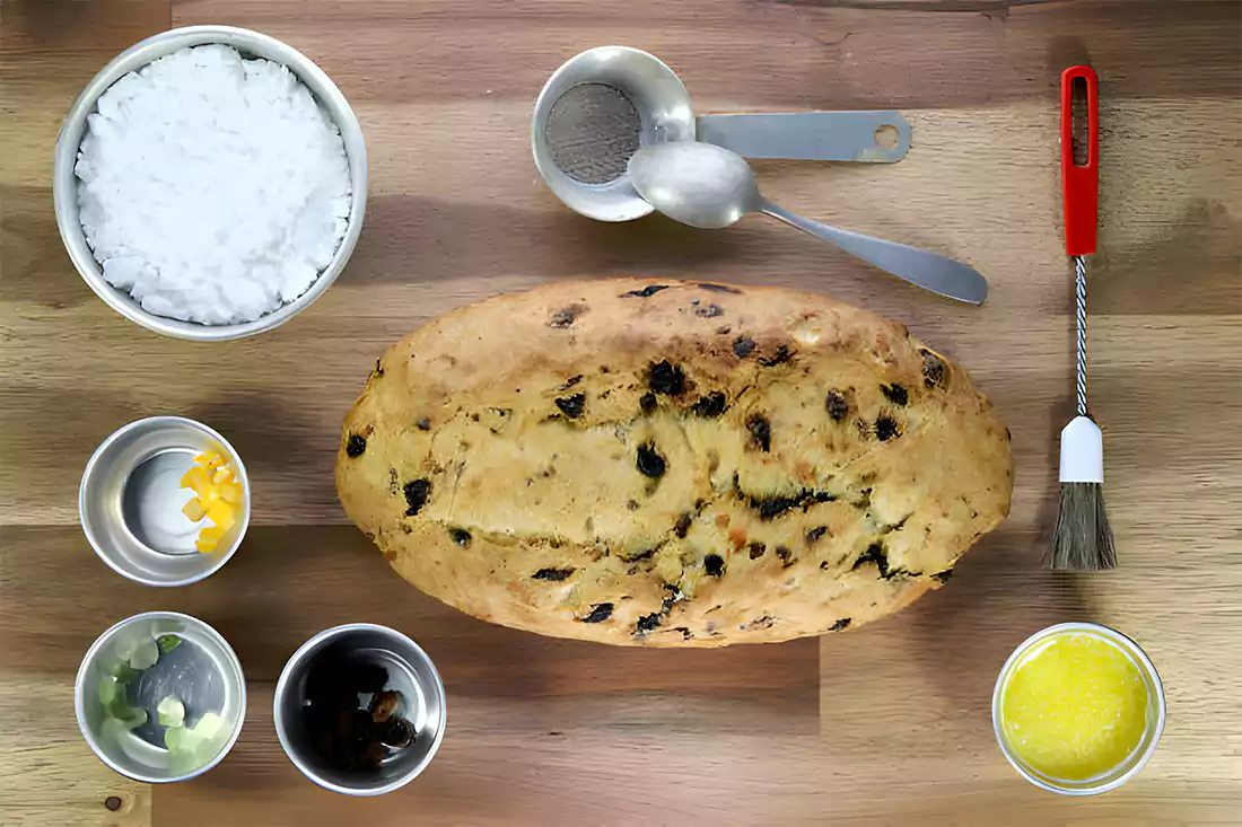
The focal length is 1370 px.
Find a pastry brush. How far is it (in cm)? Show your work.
Pixel: (1083, 431)
Edges: (1079, 66), (1083, 569)
Apparent size = sqrt((1083 - 1079)^2 + (569 - 66)^2) = 503 px
True size: about 19.3 cm
Depth = focal length * true size / apparent size = 1370 * 19.3 / 503 = 52.6 cm
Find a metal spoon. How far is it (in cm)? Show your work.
Pixel: (736, 195)
Edges: (630, 160), (985, 292)
Apparent size = sqrt((985 - 630)^2 + (292 - 160)^2) = 379 px
True size: about 14.3 cm
Depth = focal length * true size / apparent size = 1370 * 14.3 / 379 = 51.7 cm
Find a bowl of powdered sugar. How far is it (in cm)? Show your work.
Pixel: (210, 183)
Edges: (111, 305), (309, 61)
Apparent size = sqrt((309 - 111)^2 + (305 - 61)^2) = 314 px
True size: about 11.4 cm
Depth = focal length * true size / apparent size = 1370 * 11.4 / 314 = 49.7 cm
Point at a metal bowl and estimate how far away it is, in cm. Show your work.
Pixel: (139, 61)
Edges: (77, 270), (328, 78)
Apparent size = sqrt((328 - 77)^2 + (270 - 78)^2) = 316 px
True size: about 11.5 cm
Depth = focal length * true size / apparent size = 1370 * 11.5 / 316 = 49.9 cm
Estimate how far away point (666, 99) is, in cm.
53.4
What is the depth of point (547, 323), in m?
0.465
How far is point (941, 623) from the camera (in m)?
0.541
